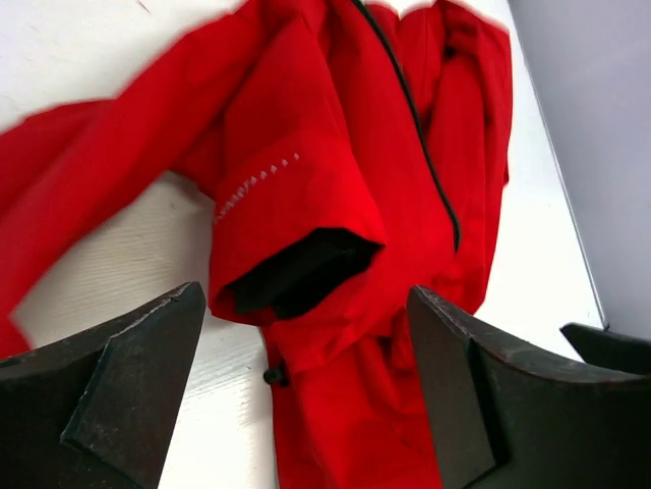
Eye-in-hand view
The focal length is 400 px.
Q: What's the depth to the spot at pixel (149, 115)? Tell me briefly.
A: Looks like 24.5 centimetres.
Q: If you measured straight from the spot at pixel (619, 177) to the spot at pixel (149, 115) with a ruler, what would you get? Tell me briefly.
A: 70.1 centimetres or so.
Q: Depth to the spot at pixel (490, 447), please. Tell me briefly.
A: I'd estimate 7.8 centimetres.
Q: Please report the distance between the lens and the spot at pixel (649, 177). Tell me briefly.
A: Close to 59.9 centimetres.
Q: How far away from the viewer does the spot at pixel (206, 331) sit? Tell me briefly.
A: 32.5 centimetres or so.
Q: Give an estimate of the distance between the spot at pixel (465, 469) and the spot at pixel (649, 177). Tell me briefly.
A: 70.8 centimetres or so.
